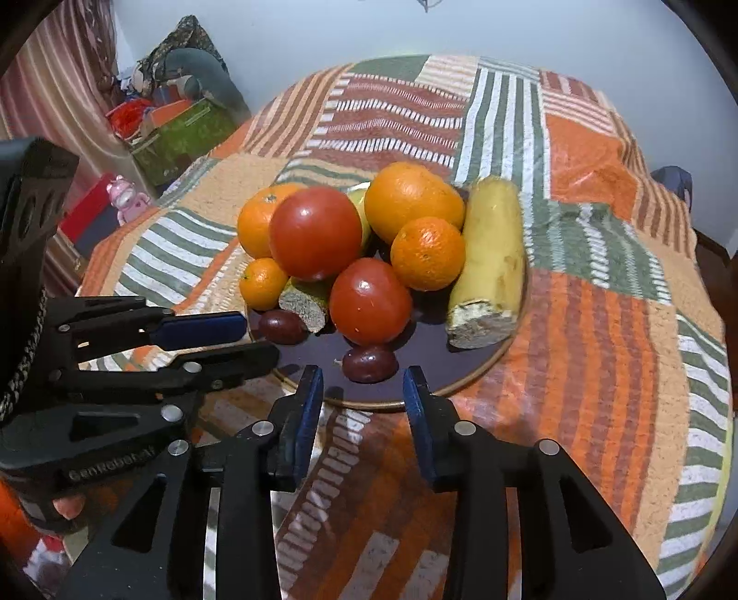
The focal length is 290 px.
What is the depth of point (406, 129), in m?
0.290
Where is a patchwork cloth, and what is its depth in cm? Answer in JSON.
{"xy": [372, 530], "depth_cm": 10.0}
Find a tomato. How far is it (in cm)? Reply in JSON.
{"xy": [370, 305], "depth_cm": 13.8}
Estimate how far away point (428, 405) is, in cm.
8.8
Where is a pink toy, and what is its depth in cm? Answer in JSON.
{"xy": [129, 203], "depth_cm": 63.5}
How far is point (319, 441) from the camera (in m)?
0.133
